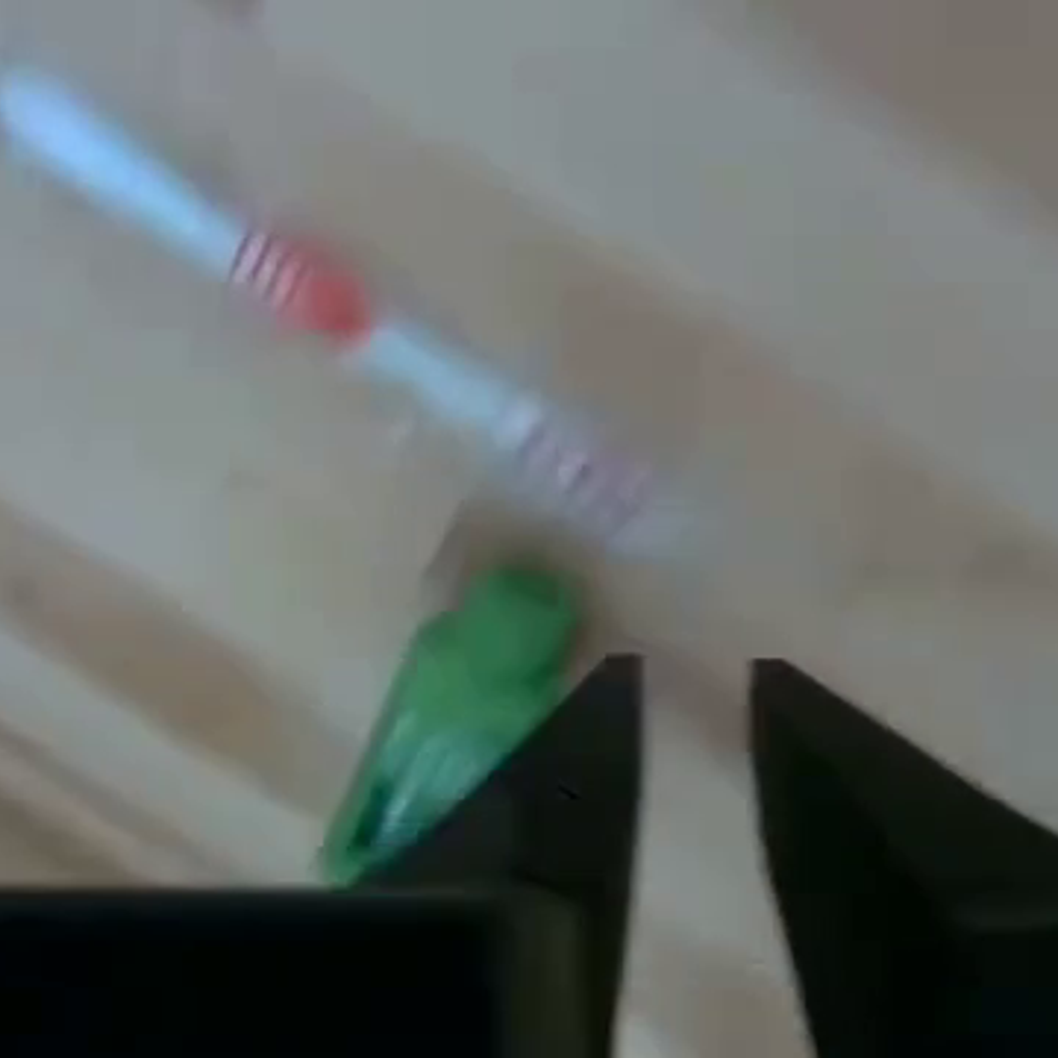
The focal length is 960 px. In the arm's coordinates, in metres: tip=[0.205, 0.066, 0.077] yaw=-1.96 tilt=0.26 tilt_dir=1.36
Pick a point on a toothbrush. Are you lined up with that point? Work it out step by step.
Toothbrush: pixel (327, 295)
Where the gripper would land: (776, 457)
Offset right in the image: about -0.095 m
Offset up in the image: about 0.028 m
Image right, in the arm's axes = (cos(yaw), sin(yaw)) = (cos(-1.96), sin(-1.96)) = (-0.379, -0.925)
Image up, in the arm's axes = (-sin(yaw), cos(yaw)) = (0.925, -0.379)
Move = offset right * image right + offset up * image up = -0.095 * (-0.379, -0.925) + 0.028 * (0.925, -0.379) = (0.062, 0.077) m
New position = tip + move = (0.205, 0.066) + (0.062, 0.077) = (0.267, 0.143) m
Distance to move = sqrt(0.062^2 + 0.077^2) = 0.099 m
Lined up (within 0.02 m)? 0.099 >= 0.02, so no
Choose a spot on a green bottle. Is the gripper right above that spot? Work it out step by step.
Green bottle: pixel (448, 721)
Where the gripper would land: (776, 457)
Offset right in the image: about -0.058 m
Offset up in the image: about -0.050 m
Image right, in the arm's axes = (cos(yaw), sin(yaw)) = (cos(-1.96), sin(-1.96)) = (-0.379, -0.925)
Image up, in the arm's axes = (-sin(yaw), cos(yaw)) = (0.925, -0.379)
Move = offset right * image right + offset up * image up = -0.058 * (-0.379, -0.925) + (-0.050) * (0.925, -0.379) = (-0.024, 0.073) m
New position = tip + move = (0.205, 0.066) + (-0.024, 0.073) = (0.181, 0.139) m
Distance to move = sqrt((-0.024)^2 + 0.073^2) = 0.077 m
Lined up (within 0.02 m)? 0.077 >= 0.02, so no
